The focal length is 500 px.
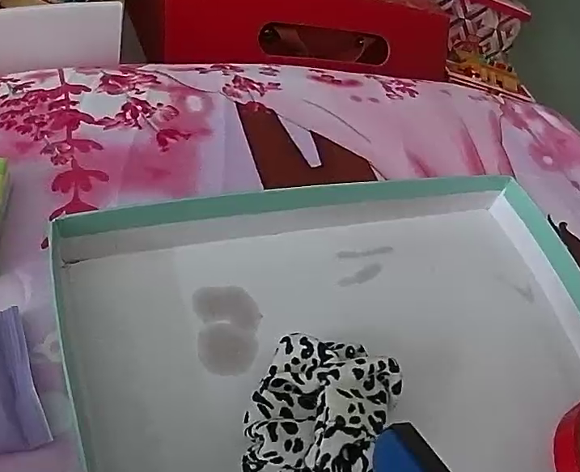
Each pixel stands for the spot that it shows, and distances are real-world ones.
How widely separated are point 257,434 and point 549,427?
0.556ft

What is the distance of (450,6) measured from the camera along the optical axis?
560mm

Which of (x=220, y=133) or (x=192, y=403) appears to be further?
(x=220, y=133)

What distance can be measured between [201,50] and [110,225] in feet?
0.866

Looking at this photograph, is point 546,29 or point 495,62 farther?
point 546,29

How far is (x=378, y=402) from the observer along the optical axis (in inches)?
6.55

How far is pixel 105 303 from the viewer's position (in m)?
0.202

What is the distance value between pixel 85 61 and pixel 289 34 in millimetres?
196

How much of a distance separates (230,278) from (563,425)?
19.5cm

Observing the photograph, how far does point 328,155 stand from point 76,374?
206mm

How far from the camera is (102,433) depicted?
0.542 feet

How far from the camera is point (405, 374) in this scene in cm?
22.4

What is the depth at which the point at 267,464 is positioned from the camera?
0.164 metres

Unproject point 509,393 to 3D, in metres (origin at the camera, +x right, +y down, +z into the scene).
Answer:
(0.119, 0.077, 0.235)

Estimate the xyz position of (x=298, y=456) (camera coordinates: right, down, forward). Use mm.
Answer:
(5, 72, 155)

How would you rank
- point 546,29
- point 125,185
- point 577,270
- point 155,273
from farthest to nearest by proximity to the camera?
point 546,29
point 577,270
point 125,185
point 155,273

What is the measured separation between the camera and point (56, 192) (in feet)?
0.779

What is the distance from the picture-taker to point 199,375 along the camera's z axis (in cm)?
19.4

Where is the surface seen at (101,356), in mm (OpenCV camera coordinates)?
(-75, 48, 185)

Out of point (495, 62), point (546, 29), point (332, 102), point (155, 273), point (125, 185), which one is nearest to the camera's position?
point (155, 273)

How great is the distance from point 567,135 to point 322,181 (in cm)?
33.7

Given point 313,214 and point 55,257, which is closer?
point 55,257

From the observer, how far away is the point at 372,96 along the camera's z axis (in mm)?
384
